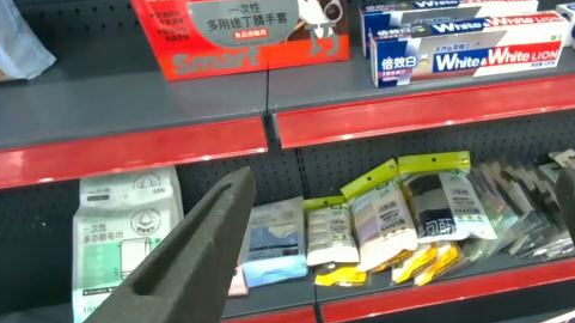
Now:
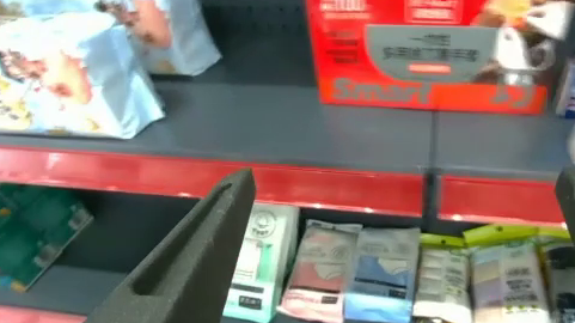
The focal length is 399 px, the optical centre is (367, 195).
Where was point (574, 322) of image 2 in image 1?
[434, 230]
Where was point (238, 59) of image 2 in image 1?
[74, 59]
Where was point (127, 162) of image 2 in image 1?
out of view
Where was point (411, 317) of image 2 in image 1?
[308, 268]
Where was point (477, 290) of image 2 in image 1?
[359, 231]
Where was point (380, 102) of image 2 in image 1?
[219, 71]
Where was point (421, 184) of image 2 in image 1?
[262, 124]
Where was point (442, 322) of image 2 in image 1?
[336, 265]
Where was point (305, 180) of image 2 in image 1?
[161, 141]
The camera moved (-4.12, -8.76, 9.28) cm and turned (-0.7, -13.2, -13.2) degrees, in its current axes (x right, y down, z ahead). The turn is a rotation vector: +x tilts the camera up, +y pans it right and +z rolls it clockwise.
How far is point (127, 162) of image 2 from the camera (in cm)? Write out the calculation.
In image 1: out of view, so can't triangulate
Depth by eye: about 41.2 cm
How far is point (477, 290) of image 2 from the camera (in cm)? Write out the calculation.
In image 1: (359, 231)
Lens distortion: small
Without the rotation = (359, 231) rotated by (0.7, 13.2, 13.2) degrees = (444, 235)
Disparity in y = 235 - 290 = -55 px
Pixels from centre = 235 - 195 = 40 px
Depth = (focal length * move down - pixels from centre * move ahead) / disparity = (399 * (-8.76) - 40 * 9.28) / (-55) = (-3495.24 - 371.2) / (-55) = -3866.44 / (-55) = 70.3 cm
